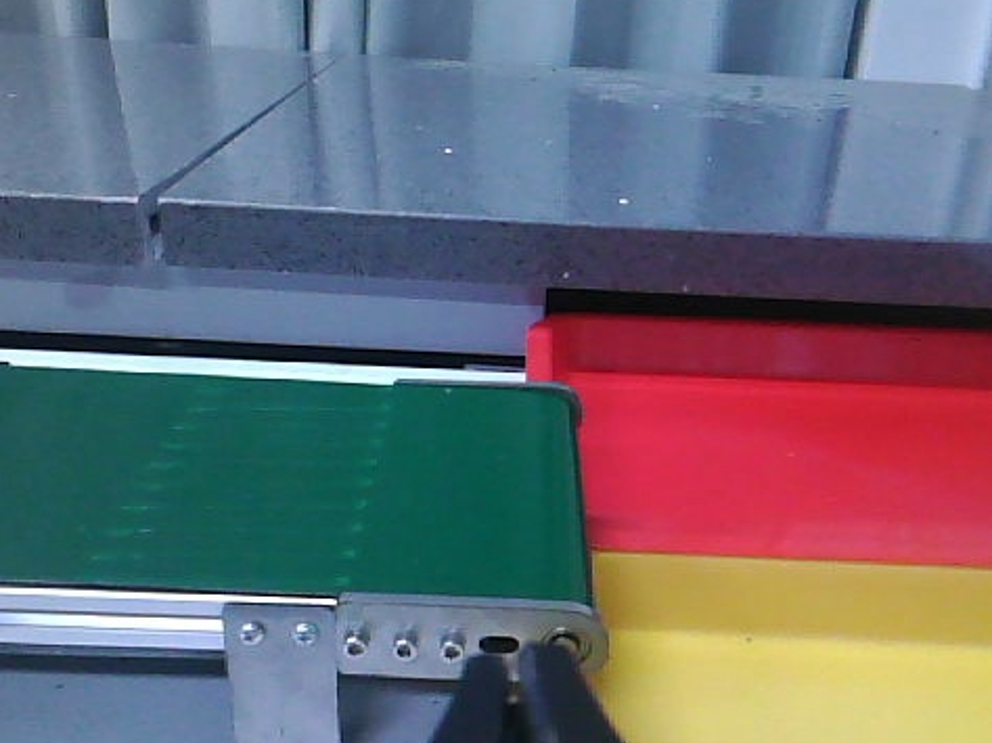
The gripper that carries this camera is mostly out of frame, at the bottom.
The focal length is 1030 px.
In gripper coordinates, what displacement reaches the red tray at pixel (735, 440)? 0.112m right, 0.117m down, 0.417m forward
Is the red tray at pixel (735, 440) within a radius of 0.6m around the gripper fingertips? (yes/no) yes
